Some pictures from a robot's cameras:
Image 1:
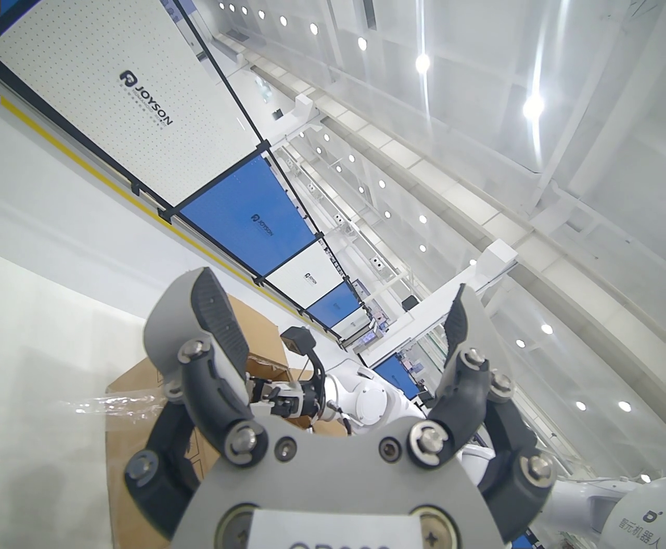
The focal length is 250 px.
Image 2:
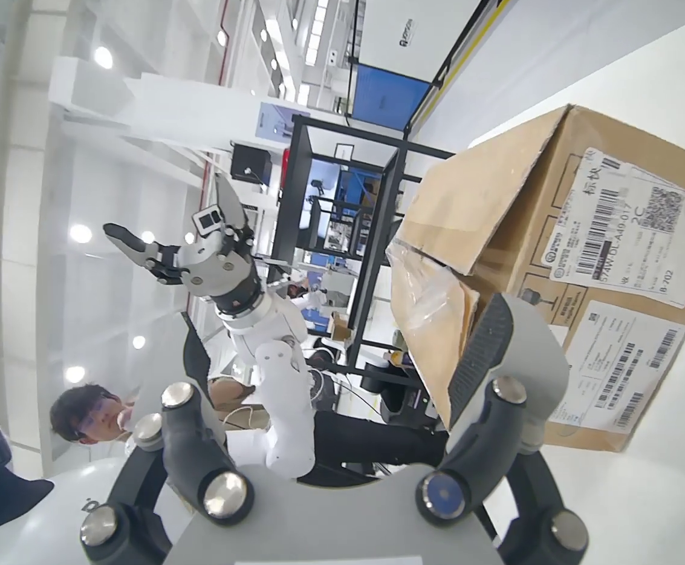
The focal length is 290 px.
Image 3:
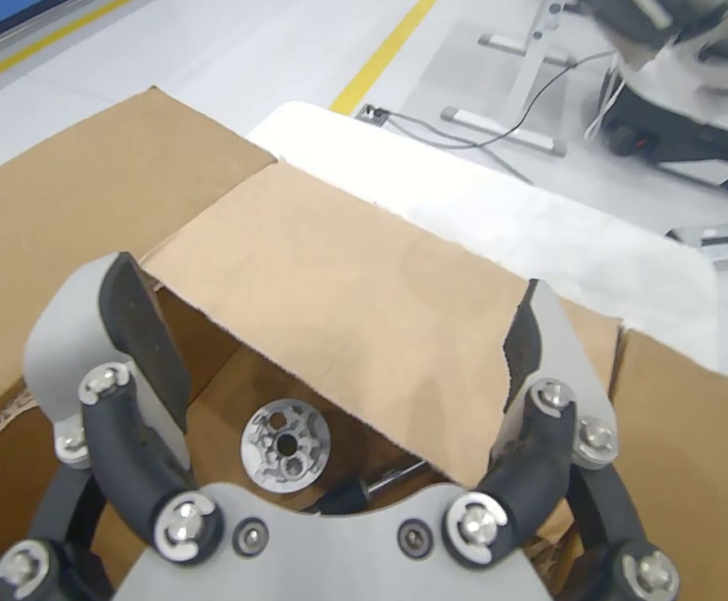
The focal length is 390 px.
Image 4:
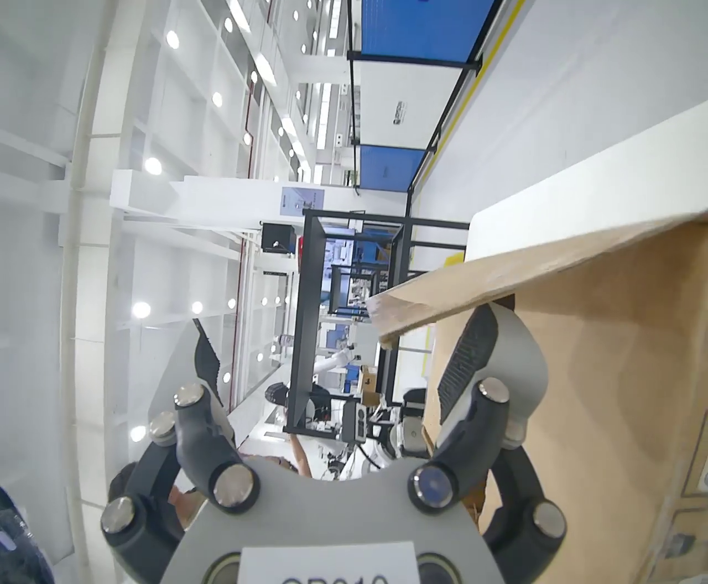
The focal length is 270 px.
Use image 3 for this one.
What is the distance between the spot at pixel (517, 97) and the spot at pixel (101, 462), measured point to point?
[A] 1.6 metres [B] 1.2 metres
[A] 1.6 metres
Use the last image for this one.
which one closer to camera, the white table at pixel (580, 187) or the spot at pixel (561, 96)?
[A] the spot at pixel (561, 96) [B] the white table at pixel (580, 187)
[B] the white table at pixel (580, 187)
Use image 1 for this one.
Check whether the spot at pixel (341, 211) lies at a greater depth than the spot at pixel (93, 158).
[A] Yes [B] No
[A] Yes
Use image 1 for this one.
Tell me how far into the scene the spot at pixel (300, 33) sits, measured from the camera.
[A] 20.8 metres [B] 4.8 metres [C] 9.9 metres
[C] 9.9 metres
